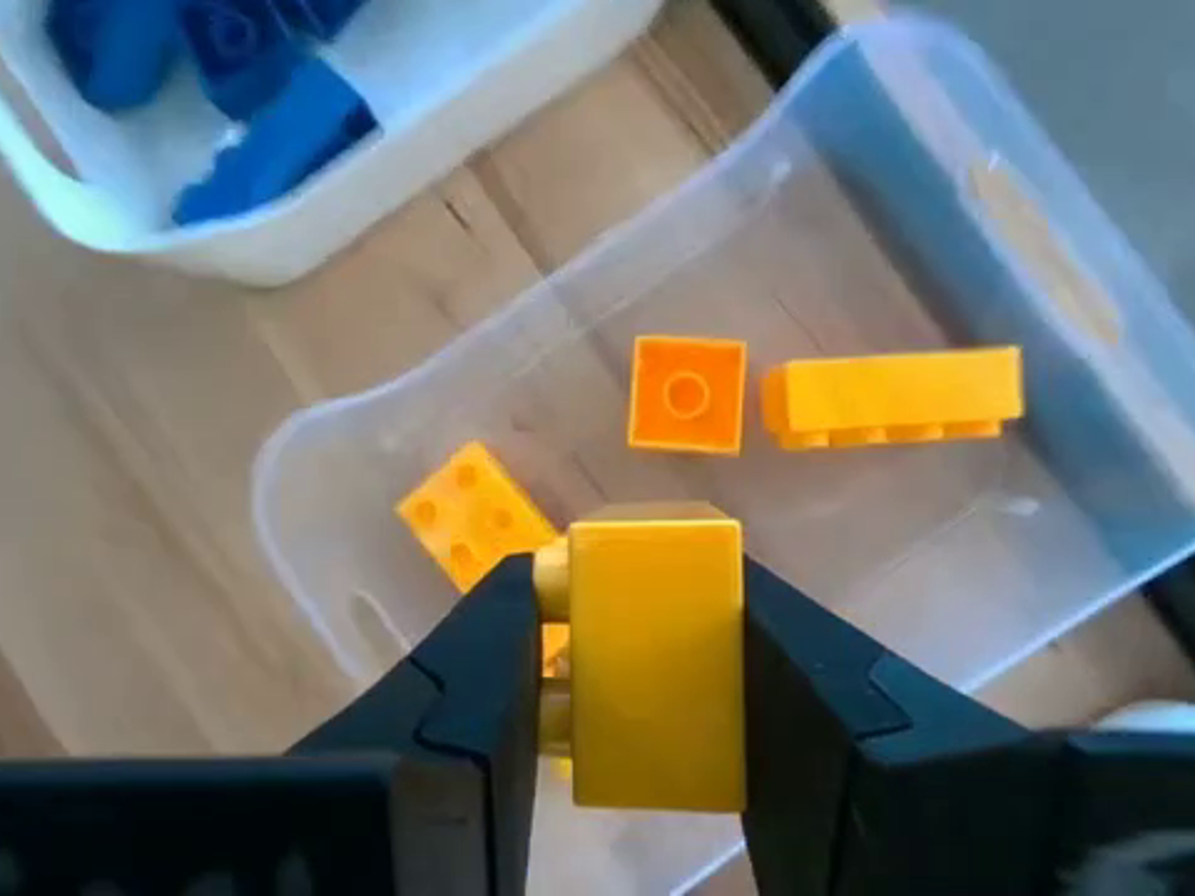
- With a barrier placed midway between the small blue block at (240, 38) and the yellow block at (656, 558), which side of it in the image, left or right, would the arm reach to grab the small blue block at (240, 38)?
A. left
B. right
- A
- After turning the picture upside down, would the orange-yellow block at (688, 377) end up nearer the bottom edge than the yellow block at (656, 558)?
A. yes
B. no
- A
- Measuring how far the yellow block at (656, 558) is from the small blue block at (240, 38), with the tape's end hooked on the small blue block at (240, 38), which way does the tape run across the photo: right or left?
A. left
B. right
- B
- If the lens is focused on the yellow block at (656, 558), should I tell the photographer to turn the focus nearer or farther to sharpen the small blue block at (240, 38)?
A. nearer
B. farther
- B
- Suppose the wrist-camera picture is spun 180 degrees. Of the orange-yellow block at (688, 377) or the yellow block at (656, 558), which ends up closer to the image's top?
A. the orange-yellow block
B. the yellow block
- B
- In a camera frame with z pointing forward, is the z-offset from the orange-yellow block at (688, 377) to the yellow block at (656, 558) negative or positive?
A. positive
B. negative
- B
